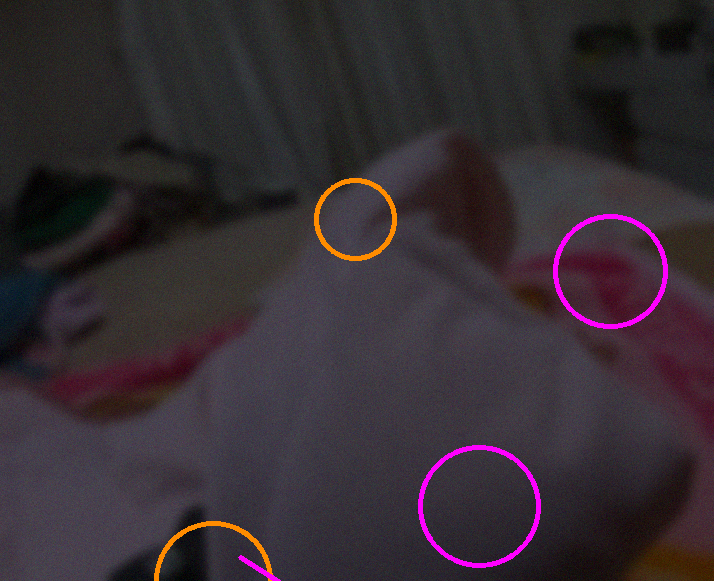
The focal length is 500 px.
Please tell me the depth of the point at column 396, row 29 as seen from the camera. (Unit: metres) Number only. 2.36
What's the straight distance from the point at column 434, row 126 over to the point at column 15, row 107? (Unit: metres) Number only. 2.38
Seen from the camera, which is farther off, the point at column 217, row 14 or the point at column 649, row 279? point at column 217, row 14
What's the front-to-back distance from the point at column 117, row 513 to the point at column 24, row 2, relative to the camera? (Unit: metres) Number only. 2.21
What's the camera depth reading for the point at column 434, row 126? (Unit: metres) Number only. 2.55
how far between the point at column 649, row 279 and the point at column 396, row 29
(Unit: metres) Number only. 2.33
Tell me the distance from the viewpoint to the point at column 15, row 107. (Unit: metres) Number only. 2.27
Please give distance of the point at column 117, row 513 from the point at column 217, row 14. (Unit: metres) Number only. 2.79
